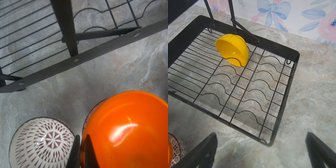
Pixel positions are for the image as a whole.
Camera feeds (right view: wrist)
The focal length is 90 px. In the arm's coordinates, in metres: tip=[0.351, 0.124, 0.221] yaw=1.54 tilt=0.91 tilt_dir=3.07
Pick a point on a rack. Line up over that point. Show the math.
Rack: pixel (172, 47)
Going straight down, the gripper lands at: (256, 134)
Offset right in the image ≈ -0.289 m
Offset up in the image ≈ 0.246 m
Image right, in the arm's axes = (cos(yaw), sin(yaw)) = (cos(1.54), sin(1.54)) = (0.031, 1.000)
Image up, in the arm's axes = (-sin(yaw), cos(yaw)) = (-1.000, 0.031)
Move = offset right × image right + offset up × image up = -0.289 × (0.031, 1.000) + 0.246 × (-1.000, 0.031) = (-0.255, -0.281) m
New position = tip + move = (0.351, 0.124) + (-0.255, -0.281) = (0.096, -0.157) m
Length of the move = √((-0.255)² + (-0.281)²) = 0.379 m
Lined up to begin with (within 0.02 m)? 0.379 ≥ 0.02, so no
